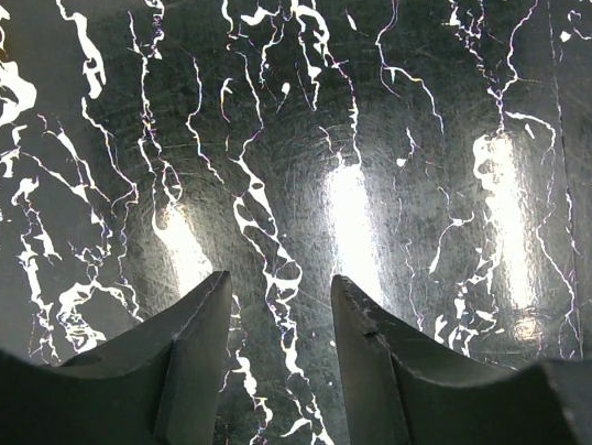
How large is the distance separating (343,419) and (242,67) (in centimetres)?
25.3

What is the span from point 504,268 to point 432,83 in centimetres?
13.7

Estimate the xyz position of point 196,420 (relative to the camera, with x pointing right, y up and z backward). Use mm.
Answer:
(-23, -46, -98)

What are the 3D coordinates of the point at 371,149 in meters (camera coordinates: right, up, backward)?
(0.050, 0.049, -0.287)

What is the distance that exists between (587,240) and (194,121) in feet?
0.933

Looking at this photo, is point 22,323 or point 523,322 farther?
point 523,322

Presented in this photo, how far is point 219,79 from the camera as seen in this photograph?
27.6cm

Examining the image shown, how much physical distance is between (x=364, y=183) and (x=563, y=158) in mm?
140

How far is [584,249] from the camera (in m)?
0.306

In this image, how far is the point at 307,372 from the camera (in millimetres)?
301

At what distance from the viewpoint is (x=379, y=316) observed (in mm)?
104

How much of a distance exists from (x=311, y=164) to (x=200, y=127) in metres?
0.076

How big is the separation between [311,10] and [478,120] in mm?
131

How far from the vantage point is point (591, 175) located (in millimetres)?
300

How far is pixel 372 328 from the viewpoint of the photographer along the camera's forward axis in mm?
96

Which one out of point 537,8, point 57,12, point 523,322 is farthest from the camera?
point 523,322

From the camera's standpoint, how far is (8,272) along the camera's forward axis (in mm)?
279

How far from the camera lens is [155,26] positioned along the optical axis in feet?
0.884

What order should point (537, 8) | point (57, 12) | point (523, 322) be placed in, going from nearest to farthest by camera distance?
1. point (57, 12)
2. point (537, 8)
3. point (523, 322)

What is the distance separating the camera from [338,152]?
28.6 cm

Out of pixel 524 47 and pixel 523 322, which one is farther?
pixel 523 322

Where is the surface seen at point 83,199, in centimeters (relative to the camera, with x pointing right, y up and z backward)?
(-14.0, 1.5, -27.8)
